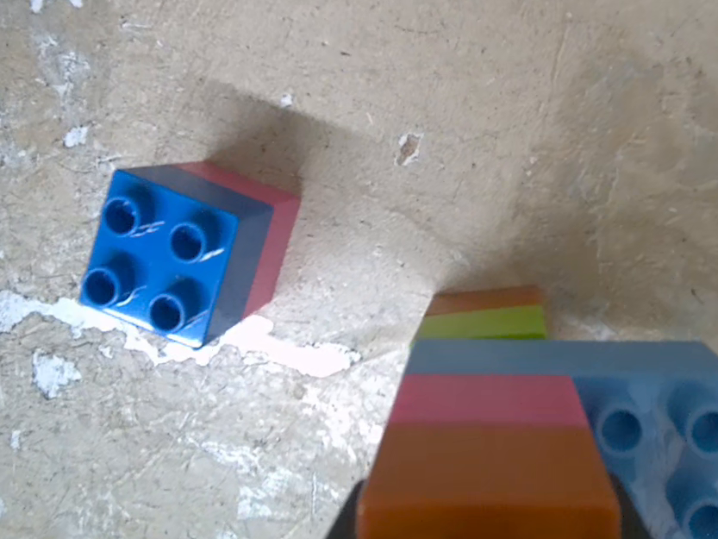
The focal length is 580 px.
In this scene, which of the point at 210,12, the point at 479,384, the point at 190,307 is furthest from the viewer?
the point at 210,12

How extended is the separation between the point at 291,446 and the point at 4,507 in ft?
0.316

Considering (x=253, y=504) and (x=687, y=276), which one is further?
(x=253, y=504)

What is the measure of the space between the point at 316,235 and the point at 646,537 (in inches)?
4.75

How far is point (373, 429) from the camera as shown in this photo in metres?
0.186

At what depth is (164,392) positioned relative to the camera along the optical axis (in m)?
0.201

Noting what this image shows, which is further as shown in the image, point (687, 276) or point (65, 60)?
point (65, 60)

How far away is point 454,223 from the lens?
0.547 ft

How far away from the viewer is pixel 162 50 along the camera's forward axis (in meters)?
0.179

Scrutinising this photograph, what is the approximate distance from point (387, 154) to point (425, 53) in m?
0.029

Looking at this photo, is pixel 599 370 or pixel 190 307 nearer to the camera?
pixel 599 370

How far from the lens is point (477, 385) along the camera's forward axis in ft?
0.343

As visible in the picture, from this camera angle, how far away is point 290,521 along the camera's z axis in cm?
19.9

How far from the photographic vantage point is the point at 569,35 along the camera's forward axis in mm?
147

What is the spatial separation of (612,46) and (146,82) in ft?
0.446

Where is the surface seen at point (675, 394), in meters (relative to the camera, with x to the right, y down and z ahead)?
(0.059, 0.022, 0.103)

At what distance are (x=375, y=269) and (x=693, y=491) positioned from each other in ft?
0.326

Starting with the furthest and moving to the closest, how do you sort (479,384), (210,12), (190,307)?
(210,12) > (190,307) > (479,384)

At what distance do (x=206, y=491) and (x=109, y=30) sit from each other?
0.133 metres

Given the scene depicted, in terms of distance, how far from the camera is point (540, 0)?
14.7 cm

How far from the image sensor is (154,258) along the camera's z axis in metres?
0.148

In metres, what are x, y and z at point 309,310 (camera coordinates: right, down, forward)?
(-0.013, 0.010, 0.184)

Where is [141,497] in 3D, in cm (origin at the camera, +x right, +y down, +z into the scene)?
(-6.4, 6.4, 21.0)
